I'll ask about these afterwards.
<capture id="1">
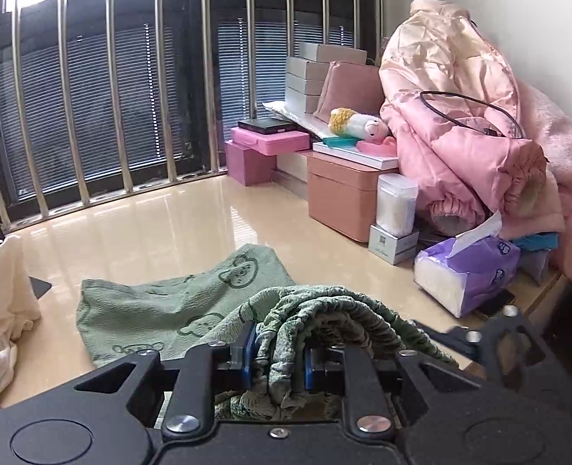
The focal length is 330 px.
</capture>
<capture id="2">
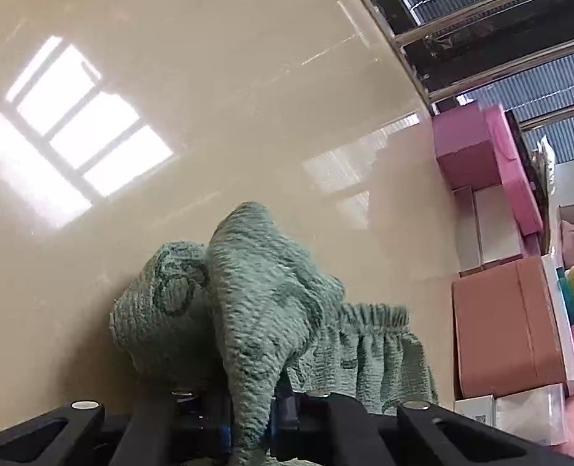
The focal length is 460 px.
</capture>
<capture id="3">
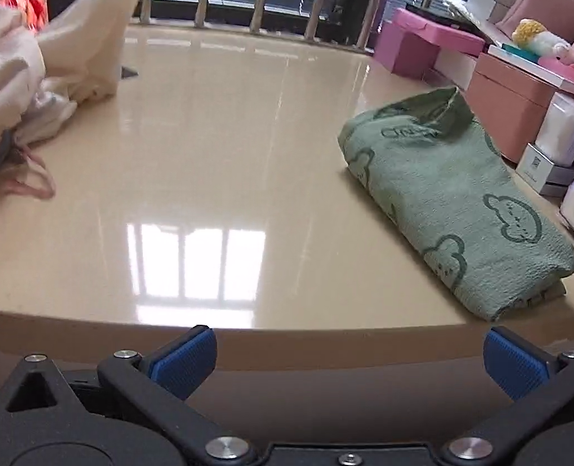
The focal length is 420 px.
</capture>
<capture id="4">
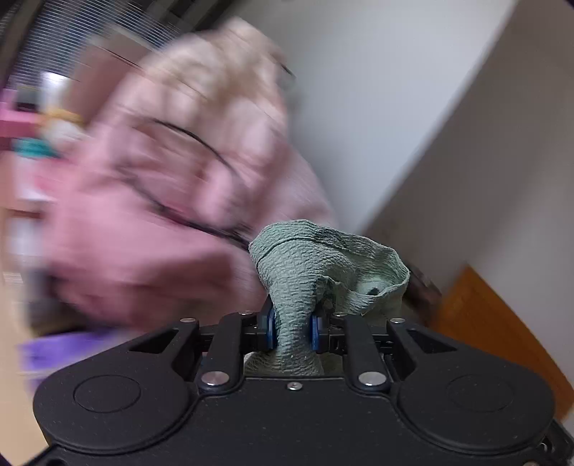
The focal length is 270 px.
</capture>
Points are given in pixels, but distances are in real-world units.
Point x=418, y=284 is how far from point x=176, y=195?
100.3 centimeters.

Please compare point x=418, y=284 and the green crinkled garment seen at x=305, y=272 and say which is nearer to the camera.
The green crinkled garment seen at x=305, y=272.

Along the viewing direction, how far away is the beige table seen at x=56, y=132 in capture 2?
16.2 centimeters.

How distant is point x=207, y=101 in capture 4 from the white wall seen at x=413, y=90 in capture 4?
50.9 centimeters.

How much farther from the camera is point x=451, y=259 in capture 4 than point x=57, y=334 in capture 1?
86.7 centimeters.

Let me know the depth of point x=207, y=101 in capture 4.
38.7 centimeters.

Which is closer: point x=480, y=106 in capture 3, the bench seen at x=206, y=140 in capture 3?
The bench seen at x=206, y=140 in capture 3.

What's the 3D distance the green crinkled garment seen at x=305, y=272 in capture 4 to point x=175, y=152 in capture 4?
26.2 centimeters.

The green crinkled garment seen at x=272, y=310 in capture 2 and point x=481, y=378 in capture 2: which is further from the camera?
Point x=481, y=378 in capture 2.

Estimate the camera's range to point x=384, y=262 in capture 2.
39.8 centimeters.

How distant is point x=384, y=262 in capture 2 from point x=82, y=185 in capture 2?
28.8 centimeters.

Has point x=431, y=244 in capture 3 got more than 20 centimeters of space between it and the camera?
Yes.

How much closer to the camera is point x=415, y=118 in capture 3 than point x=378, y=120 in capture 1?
17.9 centimeters.

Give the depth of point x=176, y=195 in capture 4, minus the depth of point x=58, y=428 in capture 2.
18.7 centimeters.

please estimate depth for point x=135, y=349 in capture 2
13.3 centimeters.

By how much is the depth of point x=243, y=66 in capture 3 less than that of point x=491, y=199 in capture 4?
41.6 centimeters.

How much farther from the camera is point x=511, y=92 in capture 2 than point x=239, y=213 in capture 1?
13.0 centimeters.

